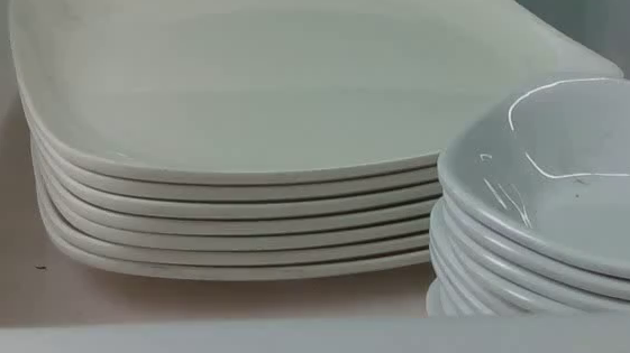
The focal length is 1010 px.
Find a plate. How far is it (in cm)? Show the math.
Pixel: (292, 67)
Endpoints: (19, 86), (573, 41)
Size in the image = sqrt((573 - 19)**2 + (86 - 41)**2) = 556 px
Real size ~ 23.5 cm
Depth = focal length * real size / size in the image = 1010 * 23.5 / 556 = 42.7 cm
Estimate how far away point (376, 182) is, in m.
0.36
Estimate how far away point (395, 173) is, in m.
0.36
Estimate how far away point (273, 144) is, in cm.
39.3
